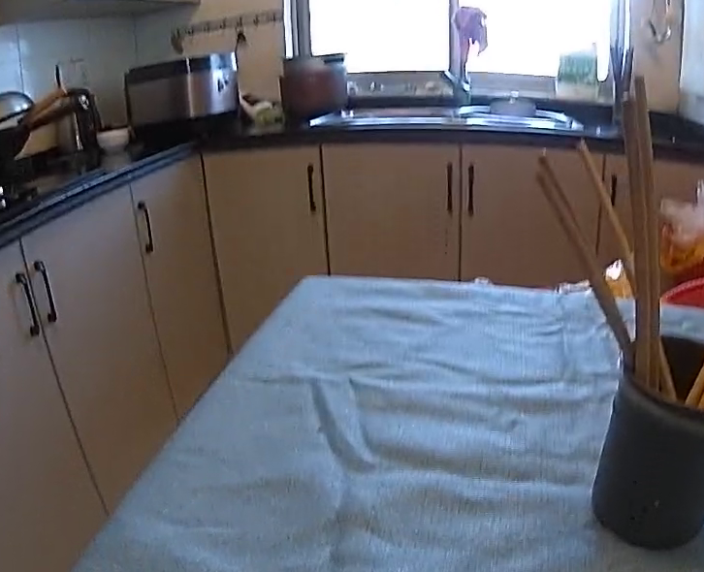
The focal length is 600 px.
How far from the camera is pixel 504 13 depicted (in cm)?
189.5

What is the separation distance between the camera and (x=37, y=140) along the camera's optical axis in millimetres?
1649

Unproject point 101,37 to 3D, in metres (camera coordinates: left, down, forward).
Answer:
(0.898, -0.935, 1.894)

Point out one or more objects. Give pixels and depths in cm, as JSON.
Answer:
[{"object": "holder", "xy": [667, 470], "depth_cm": 26.4}]

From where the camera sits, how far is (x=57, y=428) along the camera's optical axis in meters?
1.08

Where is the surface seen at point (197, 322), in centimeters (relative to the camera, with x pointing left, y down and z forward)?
(44.5, 9.3, 168.4)

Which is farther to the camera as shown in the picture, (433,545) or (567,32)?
(567,32)

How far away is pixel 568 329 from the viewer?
0.54 m

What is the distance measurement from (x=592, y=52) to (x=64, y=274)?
1.72 metres

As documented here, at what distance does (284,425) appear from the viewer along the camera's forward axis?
1.365ft

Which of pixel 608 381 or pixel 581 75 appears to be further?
pixel 581 75

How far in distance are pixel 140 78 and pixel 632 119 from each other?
1.62 metres

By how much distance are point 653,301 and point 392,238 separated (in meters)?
1.36

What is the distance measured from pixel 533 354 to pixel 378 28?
6.031ft

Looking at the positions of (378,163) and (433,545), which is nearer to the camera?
(433,545)

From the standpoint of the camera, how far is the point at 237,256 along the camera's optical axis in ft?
5.75

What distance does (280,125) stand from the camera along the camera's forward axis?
1.75 m

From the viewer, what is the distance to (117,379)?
1.30 meters
